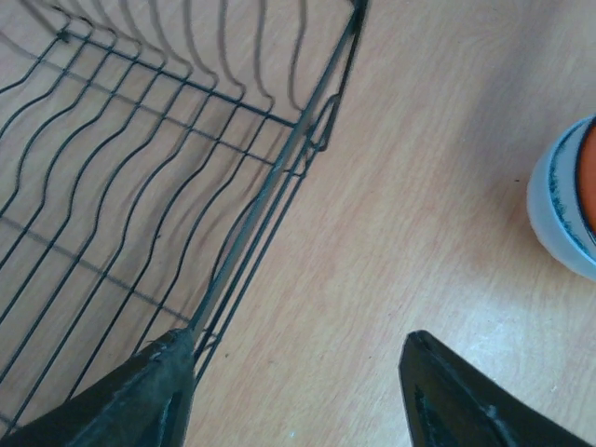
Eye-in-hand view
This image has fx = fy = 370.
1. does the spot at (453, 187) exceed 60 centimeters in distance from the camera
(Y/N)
N
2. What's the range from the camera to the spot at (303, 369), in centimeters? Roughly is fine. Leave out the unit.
27
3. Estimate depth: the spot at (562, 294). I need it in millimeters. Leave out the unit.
274
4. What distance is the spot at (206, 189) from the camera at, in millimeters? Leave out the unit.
306
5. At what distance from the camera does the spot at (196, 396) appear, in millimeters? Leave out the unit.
269
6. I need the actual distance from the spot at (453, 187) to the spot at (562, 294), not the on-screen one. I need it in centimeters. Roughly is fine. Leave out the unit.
11
